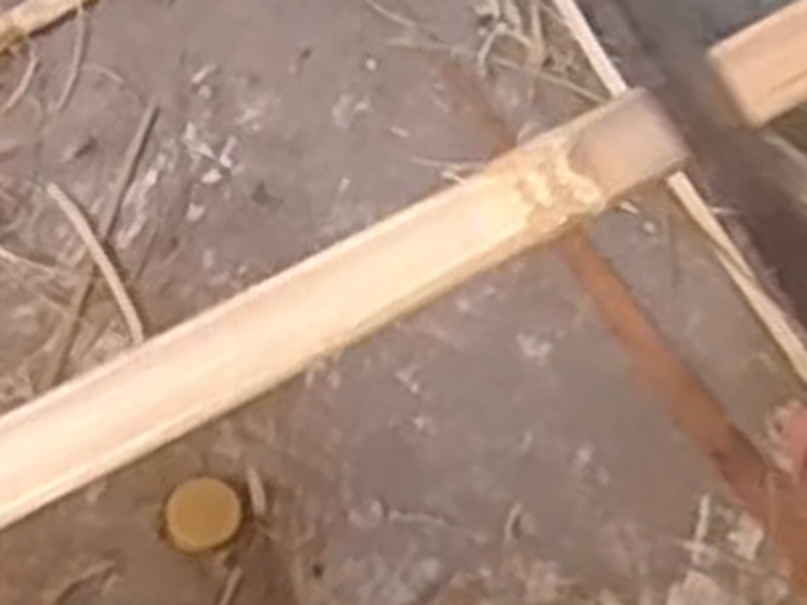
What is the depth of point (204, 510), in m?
0.833
